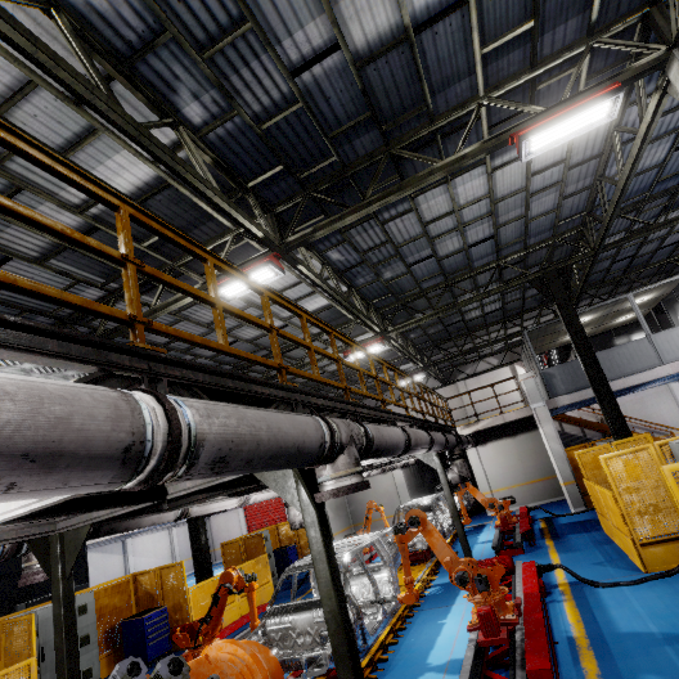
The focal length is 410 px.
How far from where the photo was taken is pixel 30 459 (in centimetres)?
149

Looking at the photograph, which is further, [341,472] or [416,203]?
[416,203]

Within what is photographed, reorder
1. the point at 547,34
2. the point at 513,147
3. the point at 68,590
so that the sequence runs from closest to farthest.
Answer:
the point at 68,590
the point at 547,34
the point at 513,147

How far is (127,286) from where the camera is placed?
3.11m

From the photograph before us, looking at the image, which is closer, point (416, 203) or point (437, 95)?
point (437, 95)

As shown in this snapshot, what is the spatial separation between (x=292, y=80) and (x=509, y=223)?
8.22 m

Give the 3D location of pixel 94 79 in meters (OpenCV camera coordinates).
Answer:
(-3.04, -3.22, 5.46)

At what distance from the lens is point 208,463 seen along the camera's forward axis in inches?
93.0

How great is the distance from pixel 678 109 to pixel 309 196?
8776mm

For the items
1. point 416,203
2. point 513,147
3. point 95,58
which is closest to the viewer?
point 95,58

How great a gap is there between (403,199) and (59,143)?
6.93m

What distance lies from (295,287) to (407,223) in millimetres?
3929

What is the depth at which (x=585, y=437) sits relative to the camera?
25161 millimetres

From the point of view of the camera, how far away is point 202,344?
361 centimetres

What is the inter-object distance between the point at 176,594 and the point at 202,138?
38.0ft

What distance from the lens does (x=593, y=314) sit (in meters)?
17.2

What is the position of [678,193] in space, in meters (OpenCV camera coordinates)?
(10.67, -4.54, 13.01)

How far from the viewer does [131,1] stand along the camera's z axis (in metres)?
5.45

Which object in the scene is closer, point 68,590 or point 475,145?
point 68,590

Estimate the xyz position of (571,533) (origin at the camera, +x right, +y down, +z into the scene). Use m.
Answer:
(6.98, 5.83, 11.78)

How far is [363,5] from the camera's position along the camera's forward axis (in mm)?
6126

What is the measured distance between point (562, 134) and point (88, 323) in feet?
40.0

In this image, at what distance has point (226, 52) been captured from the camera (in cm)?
624
